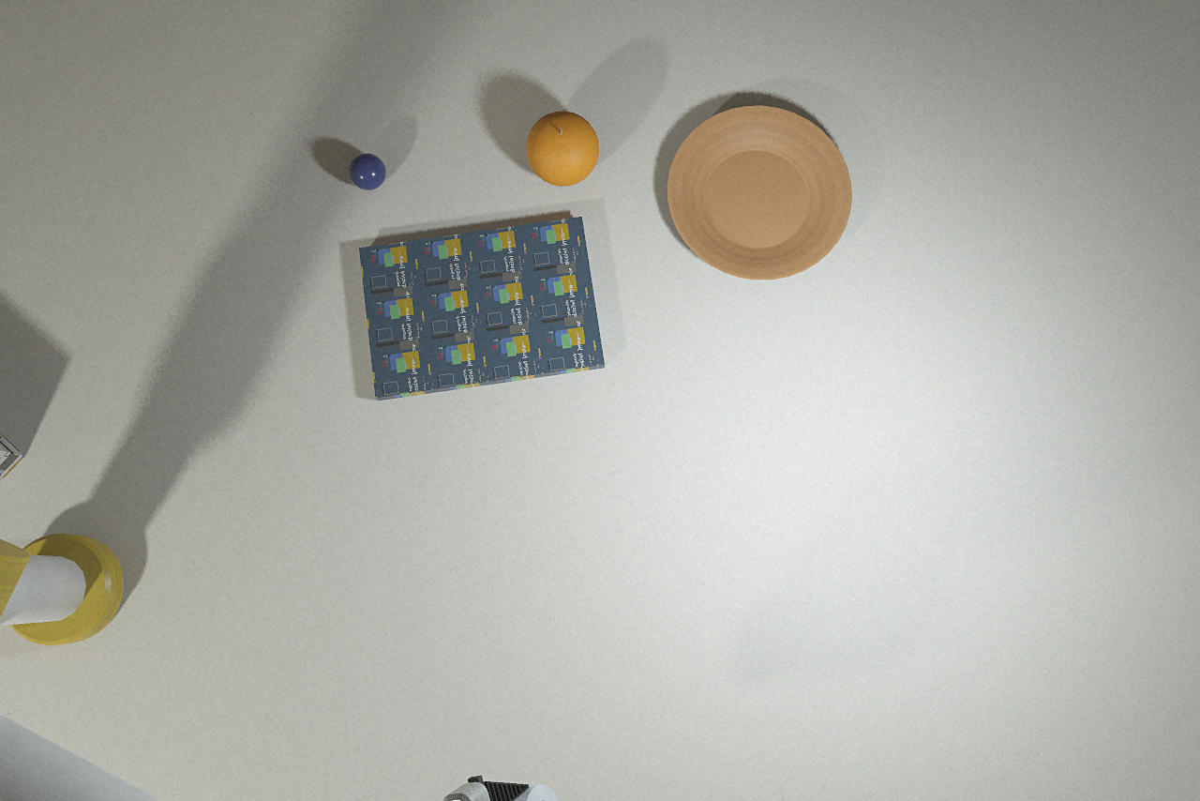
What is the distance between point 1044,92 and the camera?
3.626ft

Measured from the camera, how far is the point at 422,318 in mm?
1037

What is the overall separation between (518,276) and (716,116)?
0.282 m

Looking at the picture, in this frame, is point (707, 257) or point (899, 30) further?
point (899, 30)

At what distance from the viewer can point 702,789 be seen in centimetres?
96.8

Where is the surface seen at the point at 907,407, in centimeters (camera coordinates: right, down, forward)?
(32.9, 0.8, 103.9)

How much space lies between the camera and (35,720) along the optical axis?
979 millimetres

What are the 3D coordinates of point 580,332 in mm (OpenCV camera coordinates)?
(-20, -72, 1035)

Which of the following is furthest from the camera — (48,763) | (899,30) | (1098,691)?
(899,30)

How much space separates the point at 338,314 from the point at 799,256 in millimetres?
504

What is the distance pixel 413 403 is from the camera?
40.88 inches

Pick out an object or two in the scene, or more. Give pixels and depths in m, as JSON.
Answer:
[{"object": "ball", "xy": [367, 172], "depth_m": 1.046}, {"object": "plate", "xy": [759, 192], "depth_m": 1.078}]

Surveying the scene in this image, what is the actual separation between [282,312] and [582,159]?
1.196 feet

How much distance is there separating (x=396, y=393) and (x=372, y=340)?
64 millimetres

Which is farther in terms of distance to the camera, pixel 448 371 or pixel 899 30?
pixel 899 30

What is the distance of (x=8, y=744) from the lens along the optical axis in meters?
0.574

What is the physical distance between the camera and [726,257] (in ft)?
3.455

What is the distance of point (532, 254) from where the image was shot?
1.050 m
